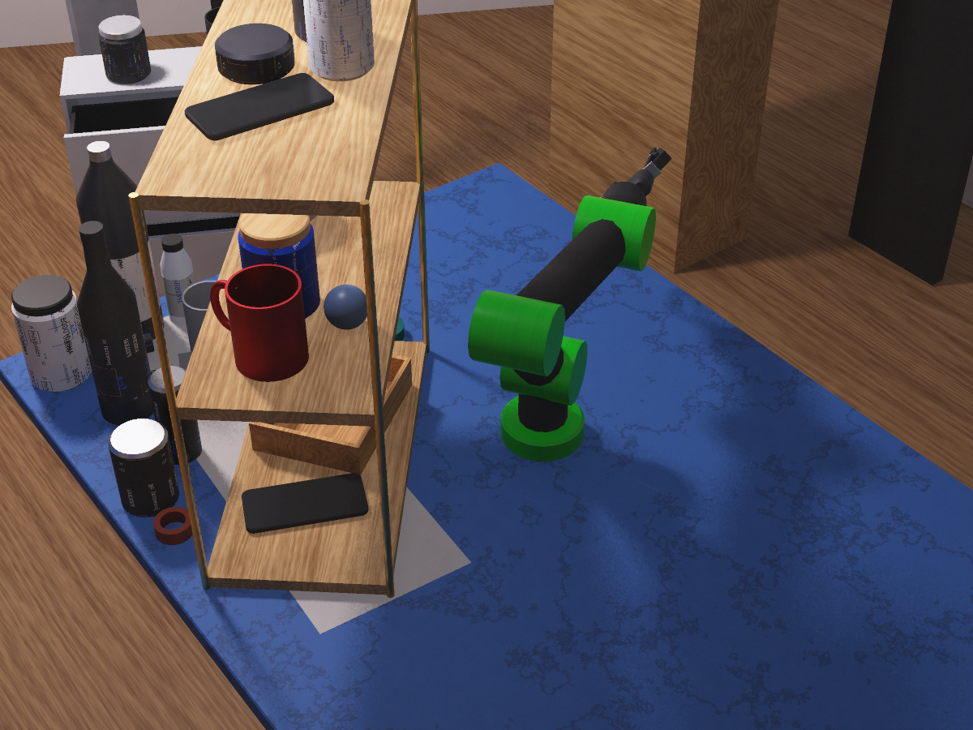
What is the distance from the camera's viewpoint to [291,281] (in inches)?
62.78

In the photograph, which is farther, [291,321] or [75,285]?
[75,285]

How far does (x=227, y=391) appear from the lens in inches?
62.40

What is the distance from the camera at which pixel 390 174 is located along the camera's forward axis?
389.2cm

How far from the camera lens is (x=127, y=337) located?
1.892 meters

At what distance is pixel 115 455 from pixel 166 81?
117.7 cm

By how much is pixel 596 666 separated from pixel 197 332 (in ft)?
2.500

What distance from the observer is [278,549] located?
177.2 centimetres

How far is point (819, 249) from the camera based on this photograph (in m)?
3.612

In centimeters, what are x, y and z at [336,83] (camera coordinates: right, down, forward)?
(-16.3, -30.7, 156.5)

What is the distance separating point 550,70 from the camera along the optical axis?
434.8 cm

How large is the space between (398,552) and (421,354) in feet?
1.227

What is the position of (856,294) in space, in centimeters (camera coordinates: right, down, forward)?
(89.3, -17.1, 346.6)

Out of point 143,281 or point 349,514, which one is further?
point 143,281

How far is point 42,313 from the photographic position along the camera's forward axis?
194.2cm

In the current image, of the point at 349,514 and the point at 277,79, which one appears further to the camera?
the point at 349,514

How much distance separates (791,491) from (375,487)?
0.542 m
